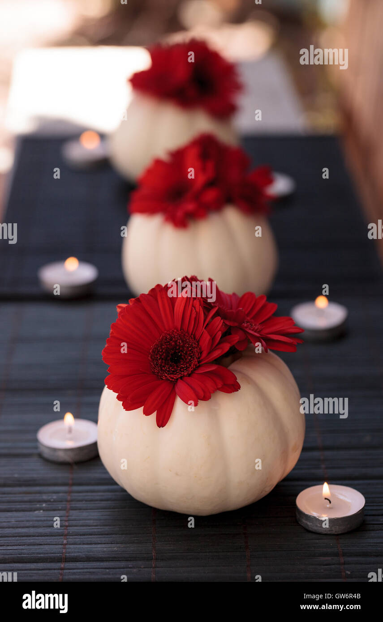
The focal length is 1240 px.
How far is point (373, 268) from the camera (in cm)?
102.6
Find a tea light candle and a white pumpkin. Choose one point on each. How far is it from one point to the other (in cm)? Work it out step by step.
Tea light candle: at (330, 509), depth ≈ 71.1 cm
White pumpkin: at (208, 442), depth ≈ 67.7 cm
Offset in the image plane ≈ 8.2 cm
Depth offset = 71.1 − 67.7 = 3.4 cm
Straight-line distance = √(offset in the image plane² + depth offset²) = √(8.2² + 3.4²) = 8.9 cm
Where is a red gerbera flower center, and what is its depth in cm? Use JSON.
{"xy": [174, 355], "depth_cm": 68.5}
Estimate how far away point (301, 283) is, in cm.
100.7
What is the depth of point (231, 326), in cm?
69.7
